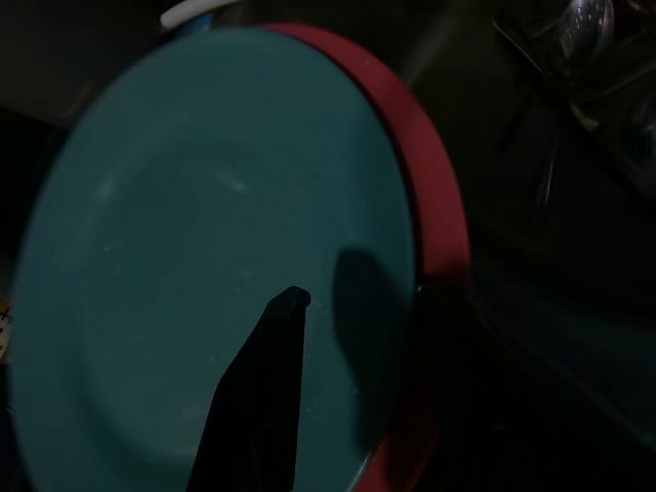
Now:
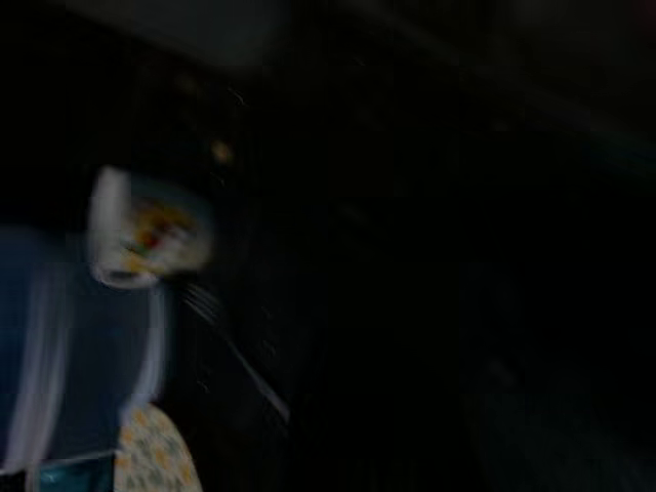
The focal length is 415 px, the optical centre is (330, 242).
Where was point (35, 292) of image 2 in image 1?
out of view
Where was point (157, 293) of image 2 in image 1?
out of view
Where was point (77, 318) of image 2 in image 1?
out of view
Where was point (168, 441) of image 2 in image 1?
out of view
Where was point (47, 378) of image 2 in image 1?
out of view
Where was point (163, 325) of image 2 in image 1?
out of view
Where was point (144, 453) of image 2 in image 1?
out of view
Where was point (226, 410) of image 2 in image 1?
out of view
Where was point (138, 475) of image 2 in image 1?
out of view
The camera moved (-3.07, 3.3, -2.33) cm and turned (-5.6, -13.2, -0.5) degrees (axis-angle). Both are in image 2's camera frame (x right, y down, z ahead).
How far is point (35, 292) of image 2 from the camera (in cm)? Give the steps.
In image 1: out of view, so can't triangulate
Estimated depth ≈ 35.2 cm
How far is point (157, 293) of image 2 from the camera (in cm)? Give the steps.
In image 1: out of view, so can't triangulate
Estimated depth ≈ 40.1 cm
